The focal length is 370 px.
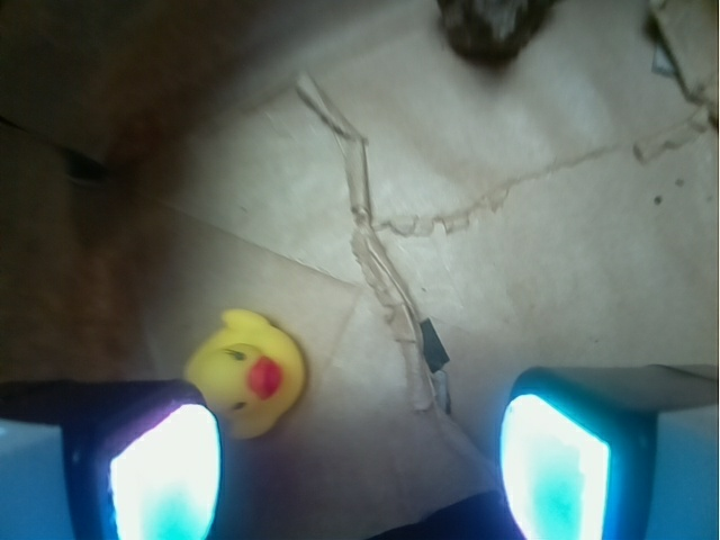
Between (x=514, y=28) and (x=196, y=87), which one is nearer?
(x=514, y=28)

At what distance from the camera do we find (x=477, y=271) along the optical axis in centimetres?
11.0

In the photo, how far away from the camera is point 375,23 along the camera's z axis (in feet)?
0.404

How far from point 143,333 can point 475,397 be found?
0.115 m

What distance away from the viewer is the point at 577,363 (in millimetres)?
100

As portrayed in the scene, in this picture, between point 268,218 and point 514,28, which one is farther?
point 268,218

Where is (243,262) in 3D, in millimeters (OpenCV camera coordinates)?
(-34, -4, 128)

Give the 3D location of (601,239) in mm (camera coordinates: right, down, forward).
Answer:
(74, -10, 102)

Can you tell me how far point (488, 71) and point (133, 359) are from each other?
0.154 meters

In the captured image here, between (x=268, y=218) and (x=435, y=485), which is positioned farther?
(x=268, y=218)

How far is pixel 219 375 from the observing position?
0.108 metres

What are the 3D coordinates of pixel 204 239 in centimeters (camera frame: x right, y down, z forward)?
(-4.9, -1.3, 13.2)

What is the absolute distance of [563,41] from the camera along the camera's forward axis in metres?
0.108

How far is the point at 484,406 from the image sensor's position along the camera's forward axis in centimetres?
10.5

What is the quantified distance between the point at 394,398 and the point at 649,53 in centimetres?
13.2

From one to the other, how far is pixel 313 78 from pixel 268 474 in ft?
0.442

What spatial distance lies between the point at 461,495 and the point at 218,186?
0.417 feet

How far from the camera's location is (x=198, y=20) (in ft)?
0.376

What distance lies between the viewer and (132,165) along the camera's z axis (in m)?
0.138

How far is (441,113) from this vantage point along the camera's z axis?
11.7 centimetres
